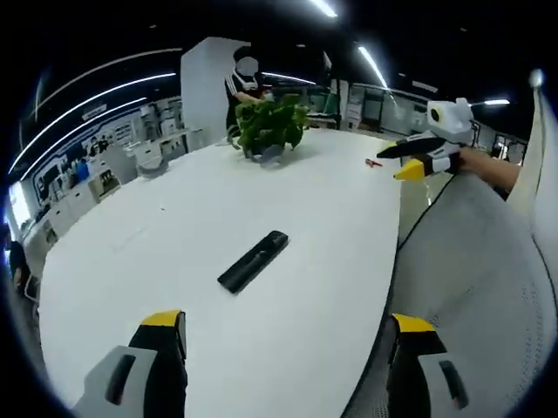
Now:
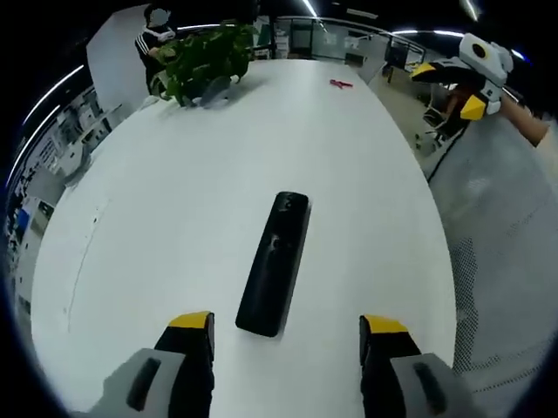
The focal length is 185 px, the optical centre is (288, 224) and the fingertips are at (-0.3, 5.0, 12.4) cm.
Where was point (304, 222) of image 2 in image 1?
[280, 250]
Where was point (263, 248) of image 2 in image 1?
[251, 255]
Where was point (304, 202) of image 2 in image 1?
[285, 239]
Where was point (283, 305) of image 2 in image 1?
[244, 283]
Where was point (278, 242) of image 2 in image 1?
[263, 254]
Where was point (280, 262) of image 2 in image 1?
[255, 264]
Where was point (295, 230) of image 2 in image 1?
[272, 251]
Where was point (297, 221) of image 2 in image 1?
[275, 248]
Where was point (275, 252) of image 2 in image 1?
[258, 258]
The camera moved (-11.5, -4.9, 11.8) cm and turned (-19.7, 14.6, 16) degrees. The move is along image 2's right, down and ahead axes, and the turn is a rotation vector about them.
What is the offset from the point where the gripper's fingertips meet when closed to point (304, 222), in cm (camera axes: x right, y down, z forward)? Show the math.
Match in image 1: (280, 250)
Lens distortion: small
Corrected for the turn = (280, 250) rotated by (19.7, -14.6, -16) degrees = (230, 194)
Parallax in x = 230 - 304 = -74 px
Pixels from centre = 230 - 288 = -58 px
Depth = (focal length * move right - pixels from centre * move ahead) / parallax = (185 * (-11.5) - (-58) * 11.8) / (-74) = (-2127.5 - (-684.4)) / (-74) = -1443.1 / (-74) = 19.5 cm
Right of the camera = (x - centre x) * depth / focal length = (304 - 288) * 19.5 / 185 = 1.7 cm
Down from the camera = (y - centre y) * depth / focal length = (222 - 224) * 19.5 / 185 = -0.2 cm
Offset = (right, down, depth) - fingertips = (1.7, -0.2, 19.5) - (-0.3, 5.0, 12.4) = (2.0, -5.2, 7.1) cm
Would closing now pinch that exact spot? no
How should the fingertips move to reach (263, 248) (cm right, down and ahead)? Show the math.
Match in image 1: (251, 255)
Lens distortion: small
Corrected for the turn = (251, 255) rotated by (19.7, -14.6, -16) degrees = (201, 208)
Parallax in x = 201 - 263 = -62 px
Pixels from centre = 201 - 288 = -87 px
Depth = (focal length * move right - pixels from centre * move ahead) / parallax = (185 * (-11.5) - (-87) * 11.8) / (-62) = (-2127.5 - (-1026.6)) / (-62) = -1100.9 / (-62) = 17.8 cm
Right of the camera = (x - centre x) * depth / focal length = (263 - 288) * 17.8 / 185 = -2.4 cm
Down from the camera = (y - centre y) * depth / focal length = (248 - 224) * 17.8 / 185 = 2.3 cm
Offset = (right, down, depth) - fingertips = (-2.4, 2.3, 17.8) - (-0.3, 5.0, 12.4) = (-2.1, -2.7, 5.4) cm
Would closing now pinch that exact spot? no
